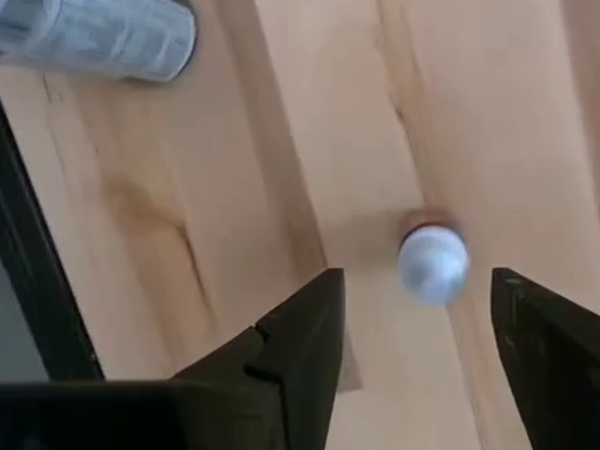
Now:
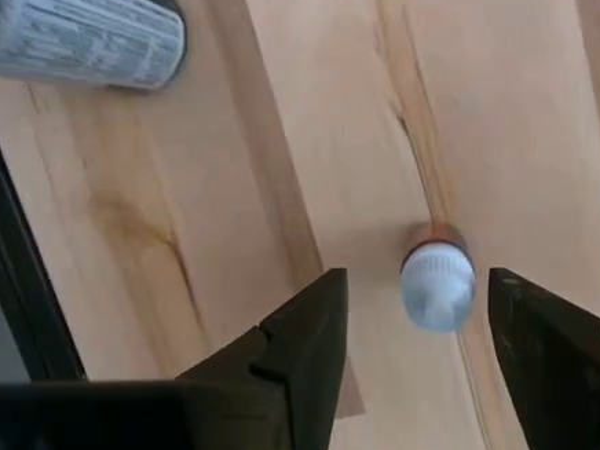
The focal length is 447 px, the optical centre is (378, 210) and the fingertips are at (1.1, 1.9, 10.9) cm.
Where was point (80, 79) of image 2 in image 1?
[103, 71]
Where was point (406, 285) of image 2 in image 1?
[404, 263]
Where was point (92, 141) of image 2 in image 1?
[104, 129]
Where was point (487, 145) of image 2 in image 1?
[479, 137]
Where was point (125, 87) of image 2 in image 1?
[140, 79]
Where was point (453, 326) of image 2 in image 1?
[446, 297]
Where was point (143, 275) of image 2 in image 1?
[152, 259]
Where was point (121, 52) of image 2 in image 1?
[140, 47]
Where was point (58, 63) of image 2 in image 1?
[86, 57]
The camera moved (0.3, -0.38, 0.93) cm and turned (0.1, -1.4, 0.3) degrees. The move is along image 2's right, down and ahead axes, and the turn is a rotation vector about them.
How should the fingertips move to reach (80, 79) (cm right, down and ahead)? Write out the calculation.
Same point in image 1: (103, 71)
Lens distortion: small
Corrected for the turn = (103, 71) rotated by (-0.1, 1.4, -0.3) degrees = (117, 75)
Disparity in x = 117 - 80 = 37 px
Pixels from centre = 117 - 378 = -261 px
Depth = (focal length * move right - pixels from centre * move ahead) / disparity = (447 * 0.3 - (-261) * 0.93) / 37 = (134.1 - (-242.73)) / 37 = 376.83 / 37 = 10.2 cm
Right of the camera = (x - centre x) * depth / focal length = (80 - 378) * 10.2 / 447 = -6.8 cm
Down from the camera = (y - centre y) * depth / focal length = (79 - 210) * 10.2 / 447 = -3.0 cm
Offset = (right, down, depth) - fingertips = (-6.8, -3.0, 10.2) - (1.1, 1.9, 10.9) = (-7.9, -4.9, -0.7) cm
Between the fingers? no
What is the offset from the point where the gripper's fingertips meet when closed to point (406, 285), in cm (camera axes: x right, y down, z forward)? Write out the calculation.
Same point in image 1: (404, 263)
Lens distortion: small
Corrected for the turn = (404, 263) rotated by (-0.1, 1.4, -0.3) degrees = (415, 264)
Disparity in y = 264 - 285 = -21 px
Pixels from centre = 264 - 210 = 54 px
Depth = (focal length * move down - pixels from centre * move ahead) / disparity = (447 * (-0.38) - 54 * 0.93) / (-21) = (-169.86 - 50.22) / (-21) = -220.08 / (-21) = 10.5 cm
Right of the camera = (x - centre x) * depth / focal length = (406 - 378) * 10.5 / 447 = 0.7 cm
Down from the camera = (y - centre y) * depth / focal length = (285 - 210) * 10.5 / 447 = 1.8 cm
Offset = (right, down, depth) - fingertips = (0.7, 1.8, 10.5) - (1.1, 1.9, 10.9) = (-0.4, -0.1, -0.4) cm
Between the fingers? yes
